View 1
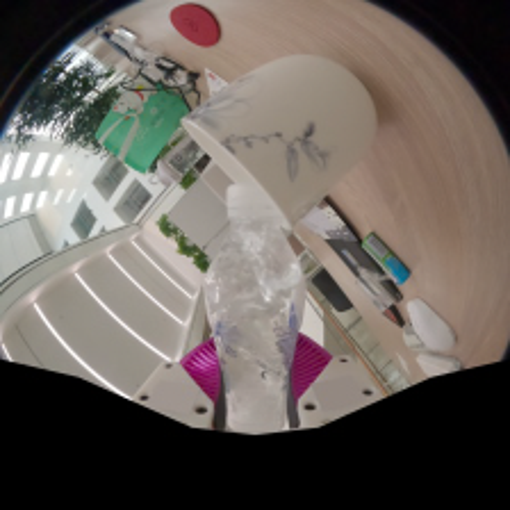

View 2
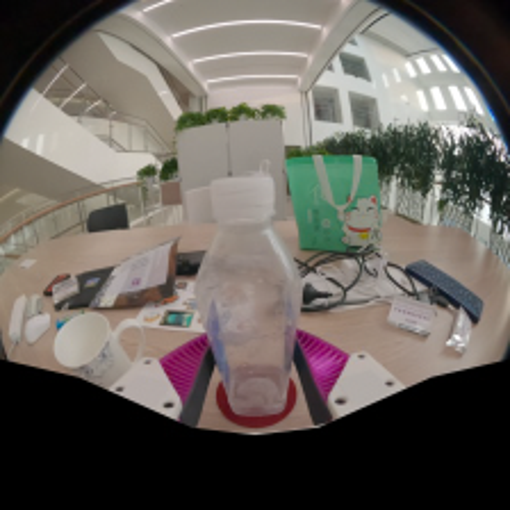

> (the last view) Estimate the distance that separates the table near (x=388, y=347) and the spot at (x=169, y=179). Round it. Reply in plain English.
Roughly 333 centimeters in a straight line.
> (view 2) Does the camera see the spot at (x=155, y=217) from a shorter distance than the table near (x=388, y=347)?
No
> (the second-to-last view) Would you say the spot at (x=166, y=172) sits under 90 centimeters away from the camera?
Yes
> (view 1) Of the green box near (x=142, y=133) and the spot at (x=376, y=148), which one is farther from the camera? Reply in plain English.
The green box near (x=142, y=133), I'd say.
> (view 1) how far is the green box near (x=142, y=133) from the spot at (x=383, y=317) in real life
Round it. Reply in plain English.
~91 centimeters
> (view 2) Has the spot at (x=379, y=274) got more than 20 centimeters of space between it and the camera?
Yes
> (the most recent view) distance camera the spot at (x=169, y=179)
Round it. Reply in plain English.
Approximately 282 centimeters.
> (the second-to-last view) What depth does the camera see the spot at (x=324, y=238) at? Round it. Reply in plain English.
It's about 45 centimeters away.
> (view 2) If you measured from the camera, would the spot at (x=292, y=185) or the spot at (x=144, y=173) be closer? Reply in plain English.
Going with the spot at (x=292, y=185).
